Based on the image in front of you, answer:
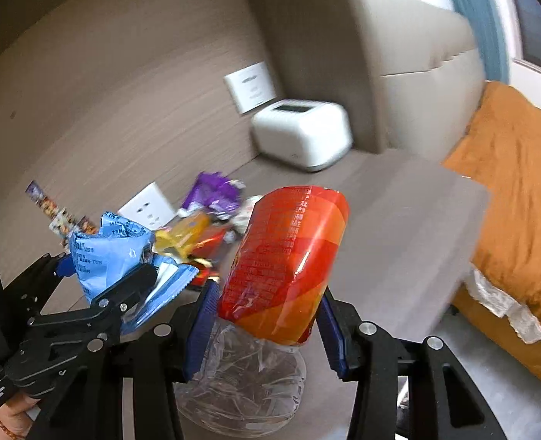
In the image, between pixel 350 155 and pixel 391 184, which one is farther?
pixel 350 155

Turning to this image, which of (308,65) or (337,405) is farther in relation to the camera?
(308,65)

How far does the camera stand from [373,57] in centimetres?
25.7

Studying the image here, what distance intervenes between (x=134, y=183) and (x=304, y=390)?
40.1 centimetres

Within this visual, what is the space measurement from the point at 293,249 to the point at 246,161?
43.2 centimetres

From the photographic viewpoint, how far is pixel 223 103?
0.402 meters

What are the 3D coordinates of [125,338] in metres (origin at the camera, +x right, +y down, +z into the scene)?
(-0.207, 0.169, 0.259)

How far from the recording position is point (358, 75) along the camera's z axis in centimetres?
29.0

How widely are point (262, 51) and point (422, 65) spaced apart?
0.436 metres

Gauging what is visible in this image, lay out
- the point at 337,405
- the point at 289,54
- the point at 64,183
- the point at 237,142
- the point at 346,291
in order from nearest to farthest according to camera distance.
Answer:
the point at 337,405, the point at 346,291, the point at 64,183, the point at 289,54, the point at 237,142

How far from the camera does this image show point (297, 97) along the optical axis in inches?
16.98

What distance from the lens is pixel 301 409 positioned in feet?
0.510

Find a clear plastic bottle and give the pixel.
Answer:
(266, 313)

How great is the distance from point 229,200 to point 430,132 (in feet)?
1.883

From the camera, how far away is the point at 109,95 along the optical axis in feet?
0.896

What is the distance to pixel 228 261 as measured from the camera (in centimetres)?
31.1

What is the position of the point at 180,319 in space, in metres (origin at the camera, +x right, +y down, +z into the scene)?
(-0.034, 0.038, 0.080)

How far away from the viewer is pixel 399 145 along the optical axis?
526 mm
